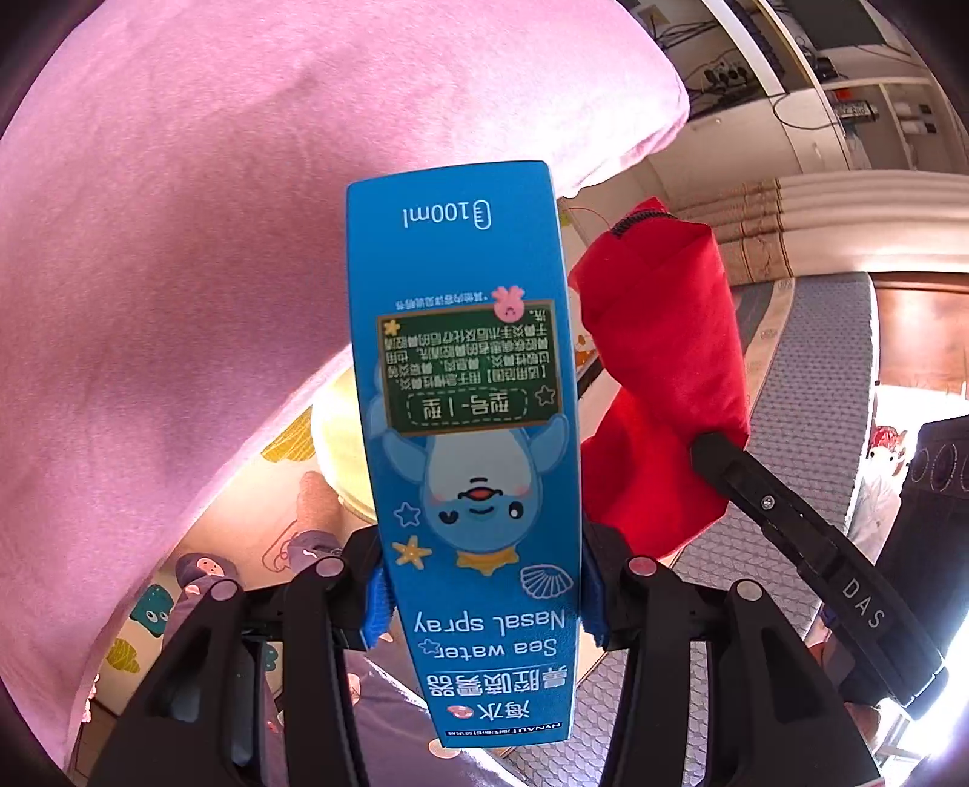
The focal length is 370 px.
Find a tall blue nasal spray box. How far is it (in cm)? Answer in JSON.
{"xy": [459, 301], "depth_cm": 7.3}
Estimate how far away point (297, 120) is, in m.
0.138
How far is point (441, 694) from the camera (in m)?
0.085
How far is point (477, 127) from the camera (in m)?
0.188
